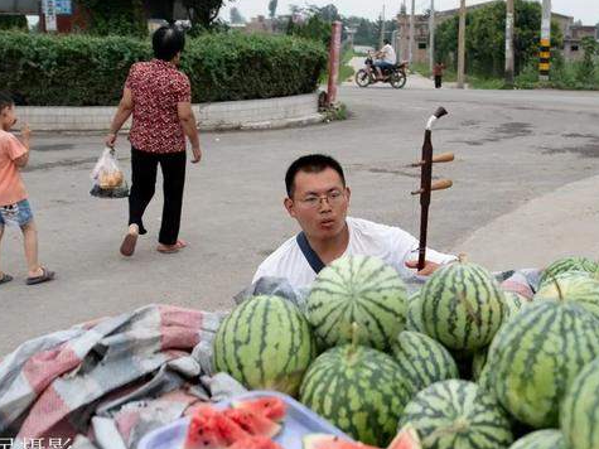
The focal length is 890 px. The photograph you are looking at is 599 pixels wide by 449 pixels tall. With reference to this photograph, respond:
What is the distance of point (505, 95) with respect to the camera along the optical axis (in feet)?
95.0

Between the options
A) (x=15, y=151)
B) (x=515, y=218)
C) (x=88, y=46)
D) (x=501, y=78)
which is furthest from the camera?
(x=501, y=78)

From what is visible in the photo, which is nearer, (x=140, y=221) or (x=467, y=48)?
(x=140, y=221)

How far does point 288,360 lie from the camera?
2345 mm

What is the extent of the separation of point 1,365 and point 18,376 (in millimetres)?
142

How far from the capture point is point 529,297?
300cm

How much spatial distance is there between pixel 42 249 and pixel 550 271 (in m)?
6.13

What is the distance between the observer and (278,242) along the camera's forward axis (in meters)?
8.60

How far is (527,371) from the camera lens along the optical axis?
1.97m

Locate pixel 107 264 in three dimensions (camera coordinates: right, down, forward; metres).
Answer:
(-1.70, 0.35, 7.89)

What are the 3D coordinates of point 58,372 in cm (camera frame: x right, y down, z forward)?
(-68, 42, 254)

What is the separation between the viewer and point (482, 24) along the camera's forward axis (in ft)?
190

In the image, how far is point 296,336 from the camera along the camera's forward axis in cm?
239

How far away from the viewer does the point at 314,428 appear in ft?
6.86

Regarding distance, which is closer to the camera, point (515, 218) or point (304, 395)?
point (304, 395)

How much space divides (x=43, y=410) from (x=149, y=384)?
304 millimetres

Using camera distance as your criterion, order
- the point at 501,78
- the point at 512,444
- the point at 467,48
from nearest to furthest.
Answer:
the point at 512,444
the point at 501,78
the point at 467,48

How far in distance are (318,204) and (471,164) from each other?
992 cm

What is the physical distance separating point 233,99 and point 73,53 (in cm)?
328

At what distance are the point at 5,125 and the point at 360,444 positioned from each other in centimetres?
593

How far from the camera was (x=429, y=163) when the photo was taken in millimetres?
3573

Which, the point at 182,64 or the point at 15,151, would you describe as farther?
the point at 182,64

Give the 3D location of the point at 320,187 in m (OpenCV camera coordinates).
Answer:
(0.09, -0.16, 3.79)
